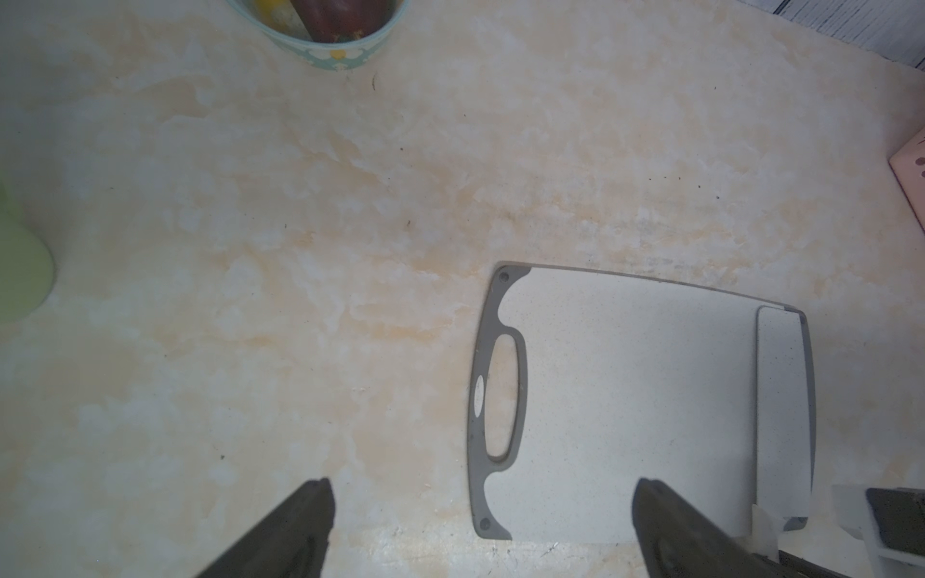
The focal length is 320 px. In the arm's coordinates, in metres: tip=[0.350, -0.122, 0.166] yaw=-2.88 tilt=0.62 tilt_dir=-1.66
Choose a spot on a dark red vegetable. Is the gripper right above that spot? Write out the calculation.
Dark red vegetable: pixel (338, 20)
Spot straight below the gripper: (423, 395)
Gap right in the image ≈ -0.058 m
Gap up in the image ≈ 0.220 m
Image right, in the arm's axes = (cos(yaw), sin(yaw)) = (cos(-2.88), sin(-2.88)) = (-0.966, -0.259)
Image up, in the arm's axes = (-sin(yaw), cos(yaw)) = (0.259, -0.966)
Move = gap right × image right + gap up × image up = -0.058 × (-0.966, -0.259) + 0.220 × (0.259, -0.966) = (0.113, -0.197) m
Target = tip + move = (0.350, -0.122) + (0.113, -0.197) = (0.463, -0.319) m
Length of the move = √(0.113² + (-0.197)²) = 0.227 m
Lined up (within 0.02 m)? 0.227 ≥ 0.02, so no
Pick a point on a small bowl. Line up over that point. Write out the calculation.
Small bowl: pixel (342, 55)
Spot straight below the gripper: (423, 395)
Gap right in the image ≈ -0.057 m
Gap up in the image ≈ 0.208 m
Image right, in the arm's axes = (cos(yaw), sin(yaw)) = (cos(-2.88), sin(-2.88)) = (-0.966, -0.259)
Image up, in the arm's axes = (-sin(yaw), cos(yaw)) = (0.259, -0.966)
Move = gap right × image right + gap up × image up = -0.057 × (-0.966, -0.259) + 0.208 × (0.259, -0.966) = (0.109, -0.186) m
Target = tip + move = (0.350, -0.122) + (0.109, -0.186) = (0.459, -0.308) m
Length of the move = √(0.109² + (-0.186)²) = 0.216 m
Lined up to begin with (within 0.02 m)? 0.216 ≥ 0.02, so no
